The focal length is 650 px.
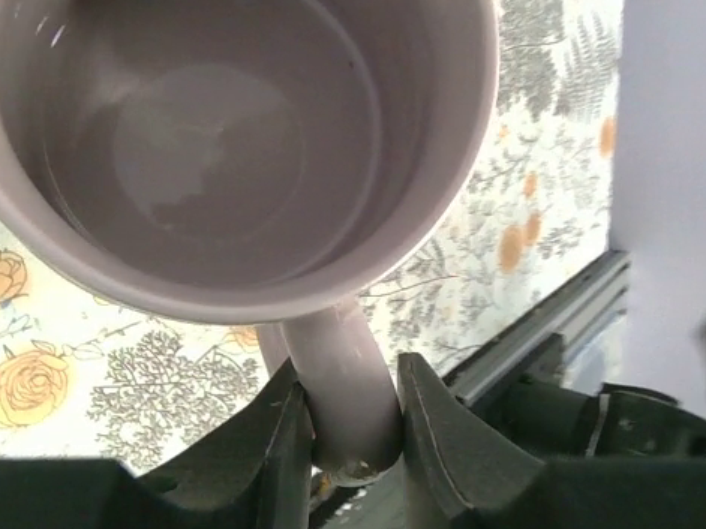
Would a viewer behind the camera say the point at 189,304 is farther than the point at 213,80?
No

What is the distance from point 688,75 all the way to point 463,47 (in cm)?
62.4

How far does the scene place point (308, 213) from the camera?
0.156 m

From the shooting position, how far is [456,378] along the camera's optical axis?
1.510 feet

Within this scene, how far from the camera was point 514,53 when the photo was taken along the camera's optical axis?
0.451 m

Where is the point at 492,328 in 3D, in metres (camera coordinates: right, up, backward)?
(0.108, -0.050, -0.494)

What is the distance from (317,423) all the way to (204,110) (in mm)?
77

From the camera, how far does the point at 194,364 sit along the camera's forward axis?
10.75 inches

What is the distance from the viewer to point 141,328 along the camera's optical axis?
0.822 ft

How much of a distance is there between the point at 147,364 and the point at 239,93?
0.140 meters

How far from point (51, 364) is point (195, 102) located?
4.84 inches

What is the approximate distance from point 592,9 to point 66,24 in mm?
530

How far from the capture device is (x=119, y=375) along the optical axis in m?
0.246

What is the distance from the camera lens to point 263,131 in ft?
0.513

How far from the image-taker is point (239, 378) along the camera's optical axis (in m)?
0.294

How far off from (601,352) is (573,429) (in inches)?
10.78

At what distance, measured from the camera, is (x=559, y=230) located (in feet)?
1.873

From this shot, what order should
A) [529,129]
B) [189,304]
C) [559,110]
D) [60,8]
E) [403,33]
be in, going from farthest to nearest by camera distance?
[559,110], [529,129], [403,33], [60,8], [189,304]

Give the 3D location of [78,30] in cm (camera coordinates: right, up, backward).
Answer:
(-5.4, 4.6, -12.9)

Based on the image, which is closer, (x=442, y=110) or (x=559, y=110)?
(x=442, y=110)

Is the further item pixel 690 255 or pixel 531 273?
pixel 690 255

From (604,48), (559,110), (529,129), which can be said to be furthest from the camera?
(604,48)

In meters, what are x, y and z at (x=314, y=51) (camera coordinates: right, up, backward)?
(-0.009, 0.051, -0.156)
